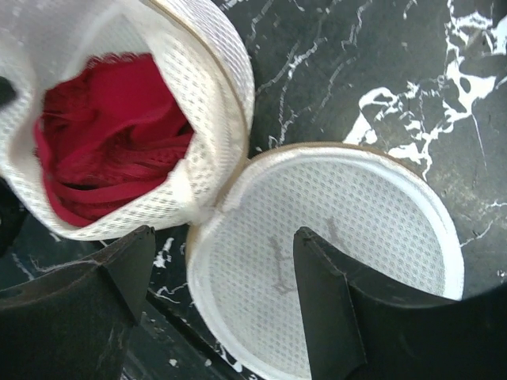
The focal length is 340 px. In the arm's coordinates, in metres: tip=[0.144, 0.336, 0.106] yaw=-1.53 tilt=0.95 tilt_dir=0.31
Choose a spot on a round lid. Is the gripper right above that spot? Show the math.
Round lid: at (338, 190)
Going straight down, the gripper lands at: (267, 224)
Error right in the image ≈ 0.044 m
Error up in the image ≈ 0.021 m
Image right, in the arm's axes = (cos(yaw), sin(yaw)) = (cos(-1.53), sin(-1.53)) = (0.041, -0.999)
Image up, in the arm's axes = (-sin(yaw), cos(yaw)) = (0.999, 0.041)
Move = error right * image right + error up * image up = 0.044 * (0.041, -0.999) + 0.021 * (0.999, 0.041) = (0.023, -0.043) m
Target = tip + move = (0.144, 0.336) + (0.023, -0.043) = (0.167, 0.293) m
Distance to move = sqrt(0.023^2 + (-0.043)^2) = 0.049 m
Lined up (within 0.02 m)? 0.049 >= 0.02, so no
